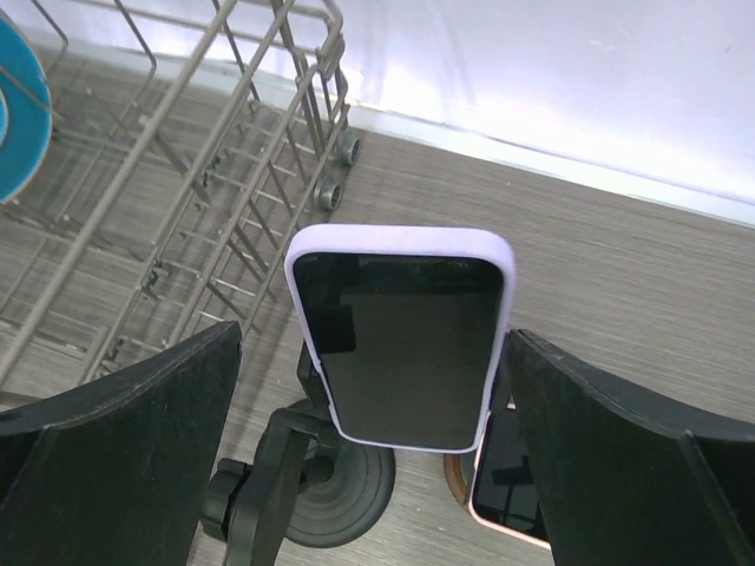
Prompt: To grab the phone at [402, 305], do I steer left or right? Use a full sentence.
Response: The phone at [402, 305] lies to the gripper's right.

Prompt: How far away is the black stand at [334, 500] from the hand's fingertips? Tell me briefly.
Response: Distance from the fingertips to the black stand at [334, 500]: 24.5cm.

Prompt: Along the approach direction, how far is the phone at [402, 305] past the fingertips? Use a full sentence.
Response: Projected onto the approach axis, the distance from the fingertips to the phone at [402, 305] comes to 1.3cm.

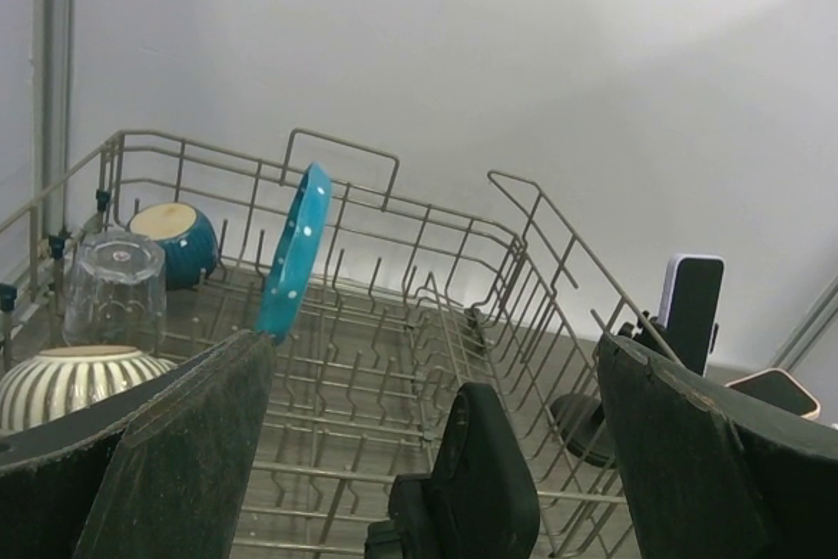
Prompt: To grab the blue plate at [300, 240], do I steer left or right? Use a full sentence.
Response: The blue plate at [300, 240] lies to the gripper's left.

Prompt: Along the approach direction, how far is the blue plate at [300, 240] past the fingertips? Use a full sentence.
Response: Projected onto the approach axis, the distance from the fingertips to the blue plate at [300, 240] comes to 24.8cm.

